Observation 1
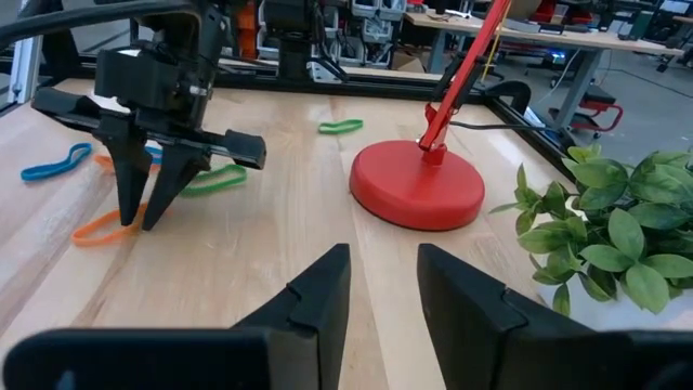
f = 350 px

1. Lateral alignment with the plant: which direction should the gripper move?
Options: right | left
right
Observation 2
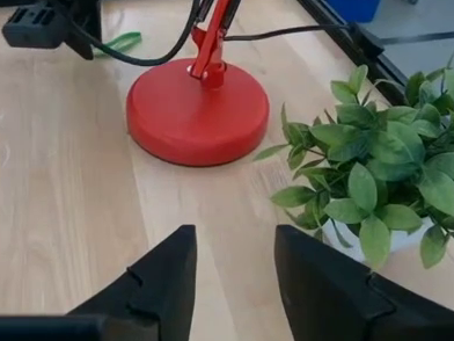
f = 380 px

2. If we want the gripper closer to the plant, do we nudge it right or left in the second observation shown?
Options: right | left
right
